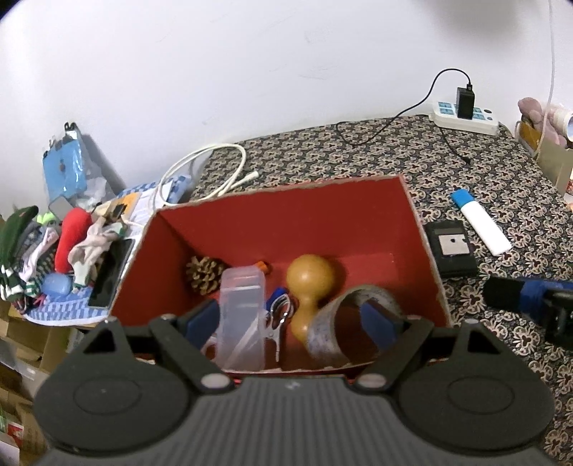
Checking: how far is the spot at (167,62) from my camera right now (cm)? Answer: 47.7
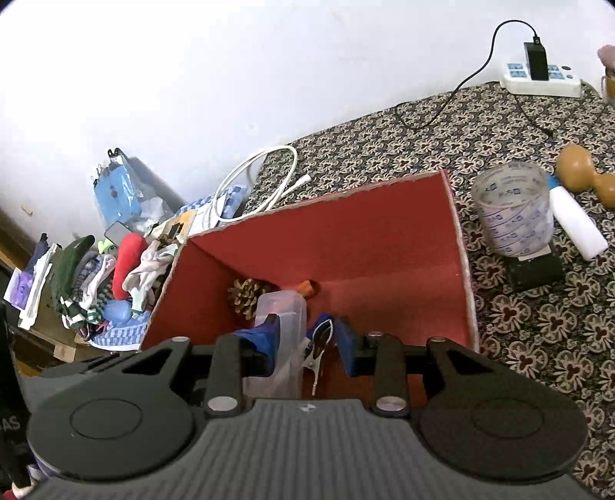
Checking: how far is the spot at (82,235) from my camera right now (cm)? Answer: 114.6
